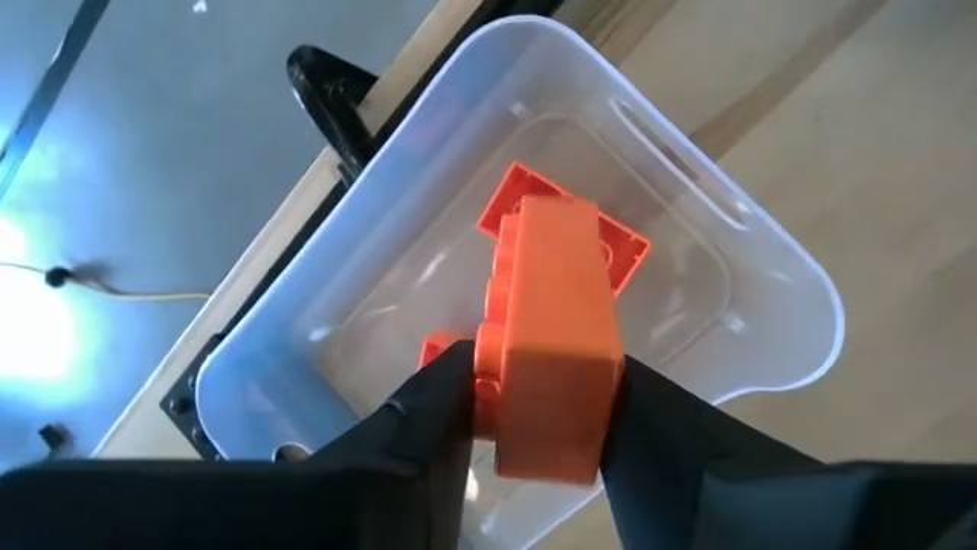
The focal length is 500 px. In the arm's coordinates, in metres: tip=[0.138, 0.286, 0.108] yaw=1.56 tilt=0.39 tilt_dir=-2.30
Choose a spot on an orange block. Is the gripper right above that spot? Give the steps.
Orange block: at (547, 344)
Going straight down, the gripper lands at: (537, 366)
Offset right in the image: about 0.007 m
Offset up in the image: about 0.011 m
Image right, in the arm's axes = (cos(yaw), sin(yaw)) = (cos(1.56), sin(1.56)) = (0.011, 1.000)
Image up, in the arm's axes = (-sin(yaw), cos(yaw)) = (-1.000, 0.011)
Move = offset right * image right + offset up * image up = 0.007 * (0.011, 1.000) + 0.011 * (-1.000, 0.011) = (-0.011, 0.007) m
Goal = tip + move = (0.138, 0.286) + (-0.011, 0.007) = (0.127, 0.293) m
Distance to move = sqrt((-0.011)^2 + 0.007^2) = 0.013 m
Lined up (within 0.02 m)? 0.013 < 0.02, so yes
